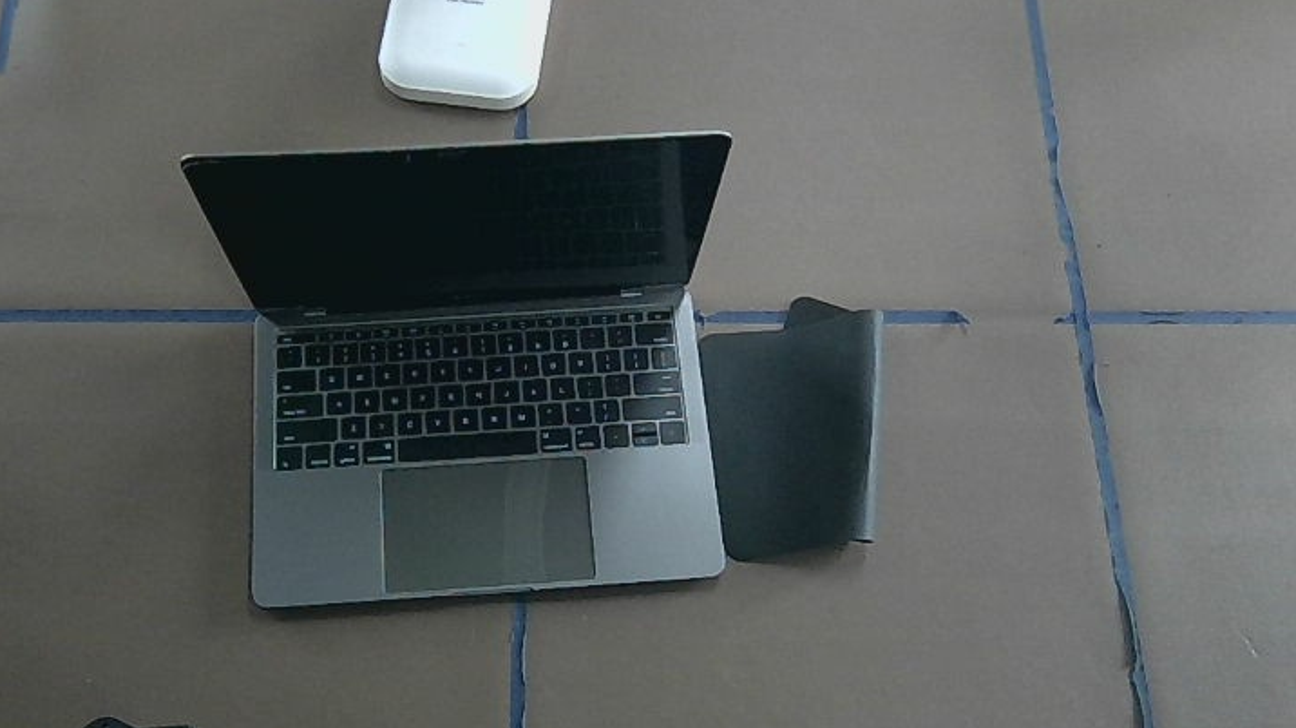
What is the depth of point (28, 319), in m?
0.892
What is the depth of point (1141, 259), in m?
0.922
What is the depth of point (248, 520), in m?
0.839
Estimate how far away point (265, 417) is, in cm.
86.2
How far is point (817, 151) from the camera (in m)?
0.945
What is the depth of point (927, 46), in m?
0.983
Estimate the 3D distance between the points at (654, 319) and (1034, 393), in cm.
27.0
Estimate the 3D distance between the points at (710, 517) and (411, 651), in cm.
21.3
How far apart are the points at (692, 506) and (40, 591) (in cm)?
42.9
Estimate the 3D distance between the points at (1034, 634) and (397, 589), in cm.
41.4
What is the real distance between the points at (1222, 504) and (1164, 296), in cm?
15.6
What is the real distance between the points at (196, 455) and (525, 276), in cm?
25.9
